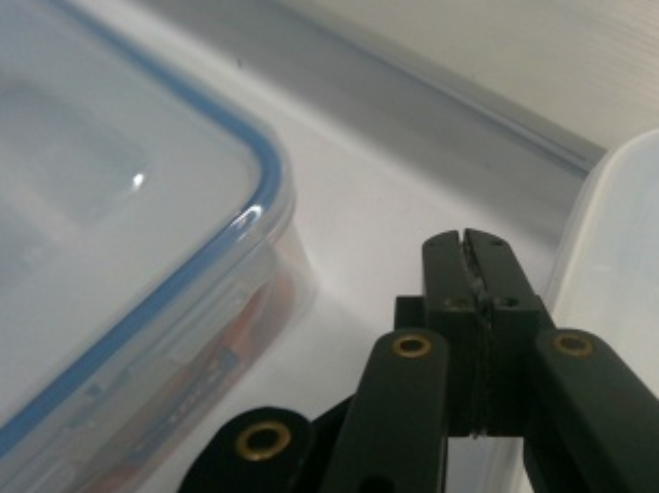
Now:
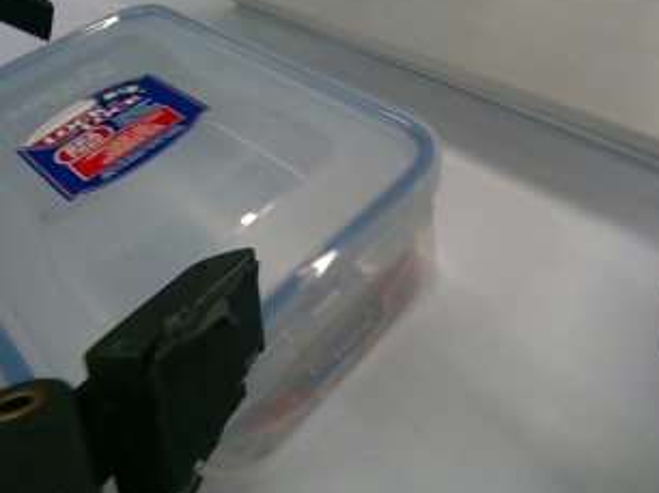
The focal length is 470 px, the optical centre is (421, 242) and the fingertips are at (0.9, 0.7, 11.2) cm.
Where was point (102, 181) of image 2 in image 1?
out of view
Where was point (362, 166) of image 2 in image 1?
[186, 189]
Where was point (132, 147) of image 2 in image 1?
out of view
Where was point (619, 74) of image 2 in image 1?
[542, 47]
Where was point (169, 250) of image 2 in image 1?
out of view
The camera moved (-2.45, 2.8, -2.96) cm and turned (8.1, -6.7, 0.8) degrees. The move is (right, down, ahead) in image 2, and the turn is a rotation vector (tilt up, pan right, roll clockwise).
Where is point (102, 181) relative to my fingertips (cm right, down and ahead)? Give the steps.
In image 1: out of view, so can't triangulate
Estimated depth ~ 15.4 cm
Right of the camera = (x - centre x) * depth / focal length = (102 - 421) * 15.4 / 470 = -10.5 cm
Down from the camera = (y - centre y) * depth / focal length = (181 - 242) * 15.4 / 470 = -2.0 cm
Offset = (right, down, depth) - fingertips = (-10.5, -2.0, 15.4) - (0.9, 0.7, 11.2) = (-11.4, -2.7, 4.2) cm
Between the fingers? no
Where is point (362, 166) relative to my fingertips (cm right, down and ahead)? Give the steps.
In image 1: (186, 189)
Lens distortion: small
With the camera's turn undone = (186, 189) rotated by (-8.1, 6.7, -0.8) degrees = (252, 259)
Disparity in x = 252 - 362 = -110 px
Pixels from centre = 252 - 421 = -169 px
Depth = (focal length * move right - pixels from centre * move ahead) / disparity = (470 * (-2.45) - (-169) * (-2.96)) / (-110) = (-1151.5 - 500.24) / (-110) = -1651.74 / (-110) = 15.0 cm
Right of the camera = (x - centre x) * depth / focal length = (362 - 421) * 15.0 / 470 = -1.9 cm
Down from the camera = (y - centre y) * depth / focal length = (166 - 242) * 15.0 / 470 = -2.4 cm
Offset = (right, down, depth) - fingertips = (-1.9, -2.4, 15.0) - (0.9, 0.7, 11.2) = (-2.8, -3.1, 3.8) cm
Between the fingers? no
